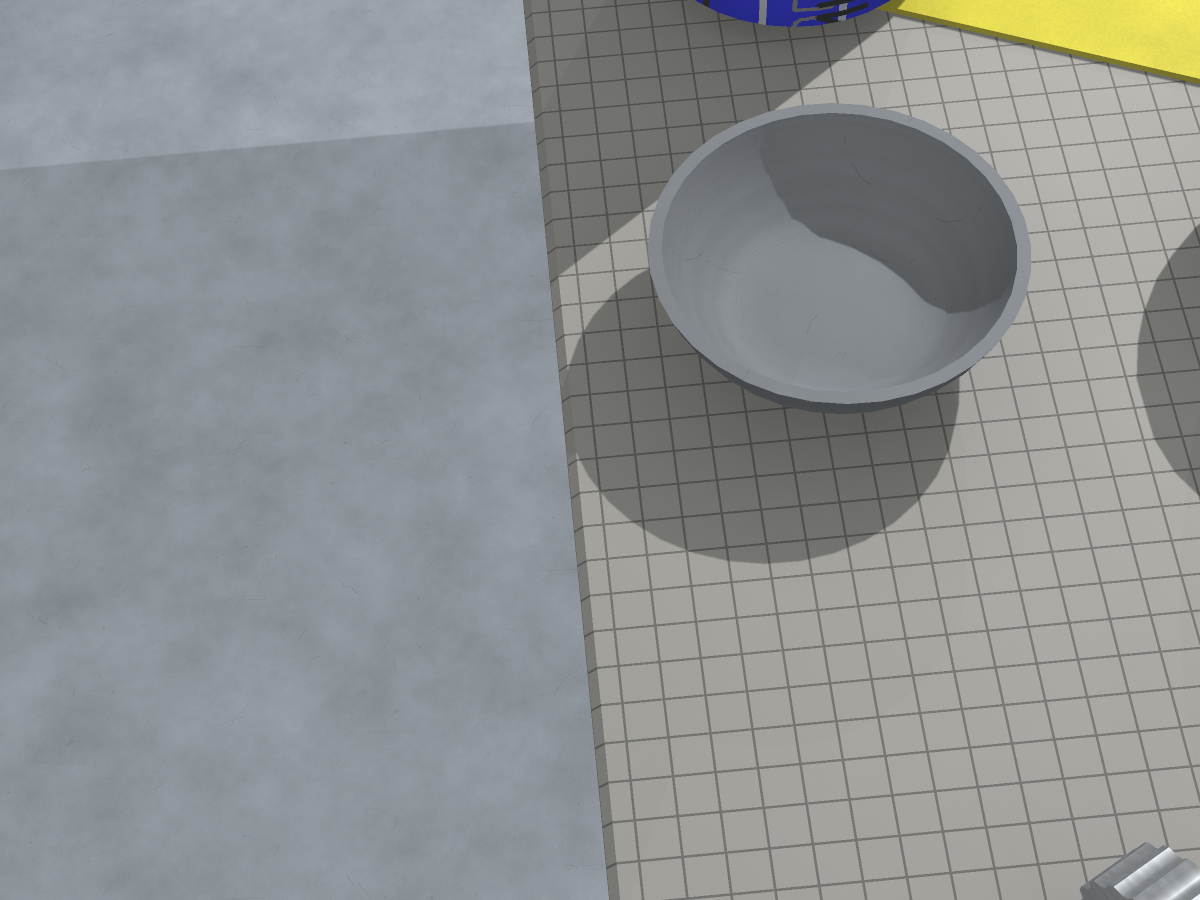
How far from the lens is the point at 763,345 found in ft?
1.501

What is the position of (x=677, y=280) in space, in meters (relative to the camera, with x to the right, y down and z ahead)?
(0.017, -0.037, 0.449)

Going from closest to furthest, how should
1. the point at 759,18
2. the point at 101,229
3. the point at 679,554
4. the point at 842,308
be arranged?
the point at 679,554 → the point at 842,308 → the point at 759,18 → the point at 101,229

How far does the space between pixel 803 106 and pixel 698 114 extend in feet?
0.138

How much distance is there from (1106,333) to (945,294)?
0.123 ft

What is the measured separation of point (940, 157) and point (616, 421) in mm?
94

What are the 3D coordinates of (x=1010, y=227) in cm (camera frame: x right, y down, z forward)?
(8.9, -4.8, 44.5)

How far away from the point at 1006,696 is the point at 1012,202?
110 mm

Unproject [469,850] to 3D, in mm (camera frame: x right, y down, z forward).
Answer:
(-81, 248, 1265)

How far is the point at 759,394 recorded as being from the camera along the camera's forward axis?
0.430 metres

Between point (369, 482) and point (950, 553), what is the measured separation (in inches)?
39.72

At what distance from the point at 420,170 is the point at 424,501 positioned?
297 mm

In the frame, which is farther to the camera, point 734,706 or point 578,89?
point 578,89

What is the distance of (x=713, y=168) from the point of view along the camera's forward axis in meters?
0.461

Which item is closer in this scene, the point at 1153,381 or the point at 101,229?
the point at 1153,381

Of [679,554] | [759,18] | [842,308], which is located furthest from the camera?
[759,18]

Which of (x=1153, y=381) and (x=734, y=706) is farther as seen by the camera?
(x=1153, y=381)

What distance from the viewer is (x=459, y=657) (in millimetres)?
1337

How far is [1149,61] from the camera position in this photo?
0.503 metres

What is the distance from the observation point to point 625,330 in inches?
18.35

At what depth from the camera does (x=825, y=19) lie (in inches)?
19.83

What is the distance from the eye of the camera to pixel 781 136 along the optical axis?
466 millimetres

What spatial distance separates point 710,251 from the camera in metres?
0.464
